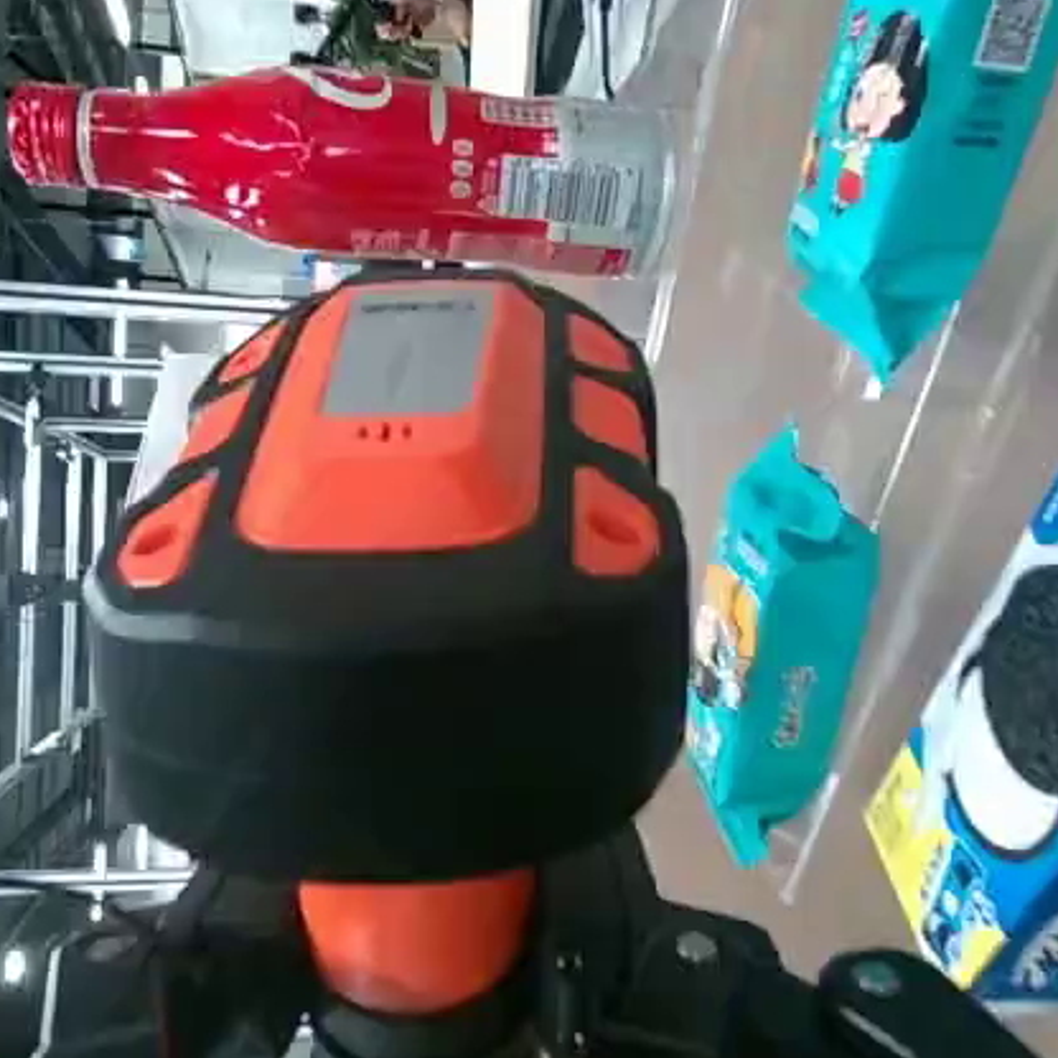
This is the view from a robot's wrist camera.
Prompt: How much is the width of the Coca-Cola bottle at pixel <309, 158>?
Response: 4.9 cm

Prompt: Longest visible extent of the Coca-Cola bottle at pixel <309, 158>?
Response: 18.6 cm

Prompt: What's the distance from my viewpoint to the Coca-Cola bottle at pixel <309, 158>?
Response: 27.4 cm

